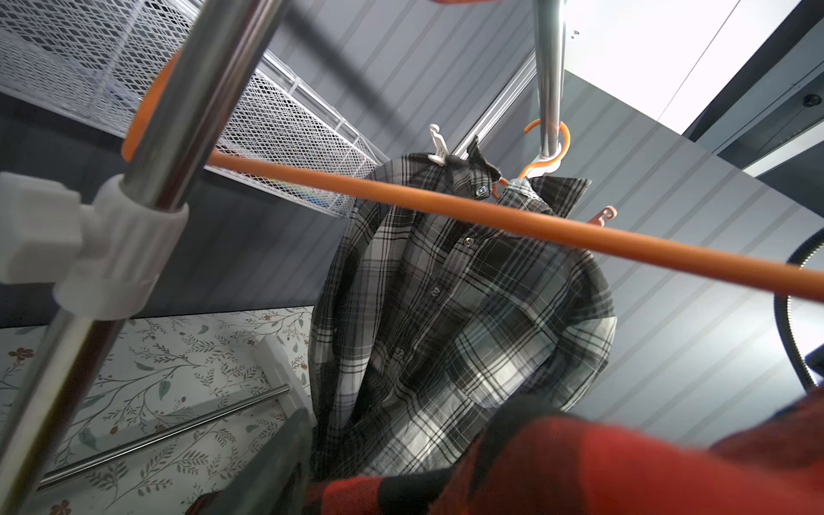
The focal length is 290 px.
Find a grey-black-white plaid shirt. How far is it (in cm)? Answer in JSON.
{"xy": [459, 315], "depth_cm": 38.2}
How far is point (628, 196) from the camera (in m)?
0.655
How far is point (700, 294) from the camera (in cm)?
59.7
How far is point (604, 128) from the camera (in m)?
0.685
